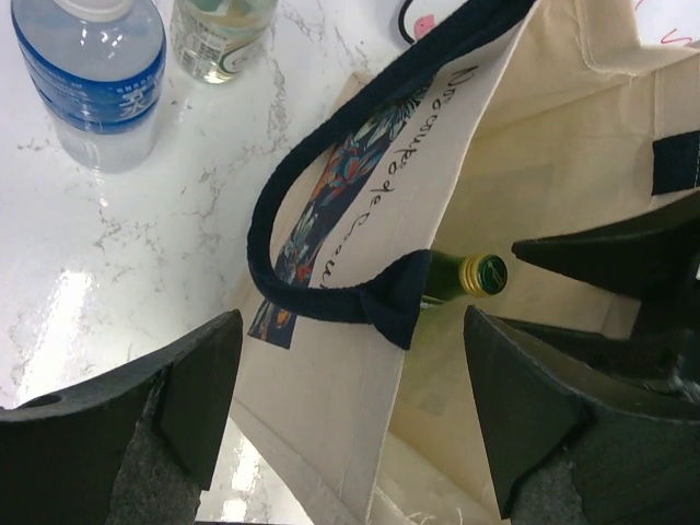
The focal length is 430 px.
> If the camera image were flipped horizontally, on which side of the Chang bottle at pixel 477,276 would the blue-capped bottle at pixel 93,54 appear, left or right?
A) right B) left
A) right
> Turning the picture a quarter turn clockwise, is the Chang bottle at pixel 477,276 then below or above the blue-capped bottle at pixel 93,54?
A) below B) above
A) below
